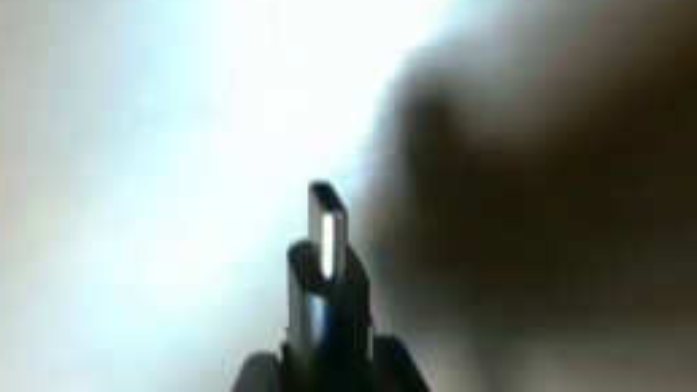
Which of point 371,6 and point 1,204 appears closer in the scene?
point 371,6

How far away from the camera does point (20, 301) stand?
0.413ft

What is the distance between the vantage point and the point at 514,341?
0.323 feet

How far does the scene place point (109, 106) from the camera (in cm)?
9.6

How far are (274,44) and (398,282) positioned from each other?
0.102 ft

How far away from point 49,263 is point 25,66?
32 millimetres

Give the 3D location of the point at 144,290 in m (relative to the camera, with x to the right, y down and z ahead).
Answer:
(-0.027, 0.012, 0.114)

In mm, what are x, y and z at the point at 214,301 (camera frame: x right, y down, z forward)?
(-17, 13, 111)

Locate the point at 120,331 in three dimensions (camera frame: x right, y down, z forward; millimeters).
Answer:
(-32, 18, 122)

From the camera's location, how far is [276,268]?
0.104m

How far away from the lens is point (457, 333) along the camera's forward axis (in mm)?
101

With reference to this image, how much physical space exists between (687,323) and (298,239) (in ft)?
0.133

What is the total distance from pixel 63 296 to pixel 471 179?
2.50 inches

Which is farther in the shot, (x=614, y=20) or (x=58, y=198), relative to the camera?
(x=58, y=198)

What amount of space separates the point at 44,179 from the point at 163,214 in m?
0.017

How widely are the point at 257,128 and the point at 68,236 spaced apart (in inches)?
1.43

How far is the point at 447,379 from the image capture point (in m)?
0.106

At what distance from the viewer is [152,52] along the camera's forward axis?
8.9 cm

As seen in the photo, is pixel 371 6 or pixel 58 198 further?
pixel 58 198

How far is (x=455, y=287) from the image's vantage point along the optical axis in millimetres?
97

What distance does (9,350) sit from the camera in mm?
135
